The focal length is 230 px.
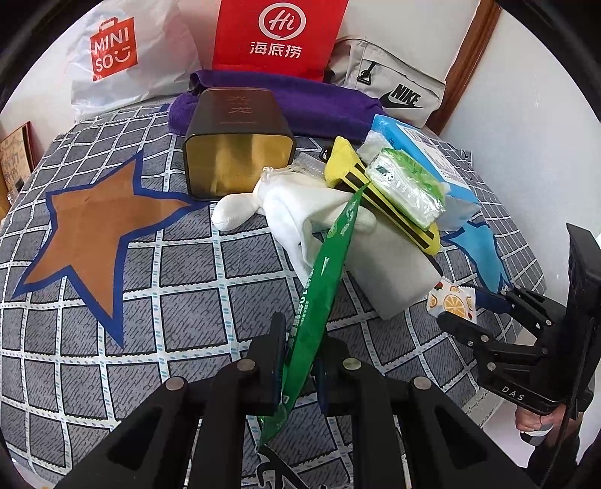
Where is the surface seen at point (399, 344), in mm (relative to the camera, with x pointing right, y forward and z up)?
(74, 147, -59)

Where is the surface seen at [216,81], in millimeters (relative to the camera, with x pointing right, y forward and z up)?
(-146, 303, 324)

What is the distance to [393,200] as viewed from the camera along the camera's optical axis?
0.127 metres

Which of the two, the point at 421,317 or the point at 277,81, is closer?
the point at 421,317

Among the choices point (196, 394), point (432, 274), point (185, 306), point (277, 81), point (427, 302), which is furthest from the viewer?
point (277, 81)

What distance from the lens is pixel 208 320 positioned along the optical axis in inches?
4.86

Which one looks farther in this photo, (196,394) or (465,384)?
(465,384)

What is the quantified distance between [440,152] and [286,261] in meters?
0.260

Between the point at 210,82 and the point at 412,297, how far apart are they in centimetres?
41.8

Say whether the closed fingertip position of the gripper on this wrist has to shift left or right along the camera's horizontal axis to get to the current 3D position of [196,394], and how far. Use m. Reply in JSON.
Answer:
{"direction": "left", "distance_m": 0.032}

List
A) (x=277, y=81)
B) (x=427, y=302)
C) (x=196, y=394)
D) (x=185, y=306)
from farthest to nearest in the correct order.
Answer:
1. (x=277, y=81)
2. (x=427, y=302)
3. (x=185, y=306)
4. (x=196, y=394)

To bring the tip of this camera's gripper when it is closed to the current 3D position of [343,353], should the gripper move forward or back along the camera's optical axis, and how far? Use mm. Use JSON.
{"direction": "back", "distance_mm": 50}

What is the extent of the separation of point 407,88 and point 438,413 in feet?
1.982

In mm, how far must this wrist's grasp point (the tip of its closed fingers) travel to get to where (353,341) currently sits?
41

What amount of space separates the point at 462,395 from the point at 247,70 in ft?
1.810

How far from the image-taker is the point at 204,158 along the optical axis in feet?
0.466

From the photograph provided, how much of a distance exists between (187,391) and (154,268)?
0.324 ft

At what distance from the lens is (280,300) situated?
5.54 inches

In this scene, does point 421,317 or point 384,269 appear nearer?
point 384,269

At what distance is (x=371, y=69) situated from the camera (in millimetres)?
354

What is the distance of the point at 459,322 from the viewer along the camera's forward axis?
0.148 metres

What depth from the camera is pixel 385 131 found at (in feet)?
0.782

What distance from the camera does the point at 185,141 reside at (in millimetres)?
126

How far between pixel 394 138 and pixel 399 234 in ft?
0.515

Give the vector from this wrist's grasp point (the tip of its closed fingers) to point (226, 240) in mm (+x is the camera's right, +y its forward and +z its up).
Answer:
(-50, 28, 50)

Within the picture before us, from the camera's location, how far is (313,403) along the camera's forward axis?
112 mm

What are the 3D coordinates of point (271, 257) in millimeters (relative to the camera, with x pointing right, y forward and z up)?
(-18, 157, 3)
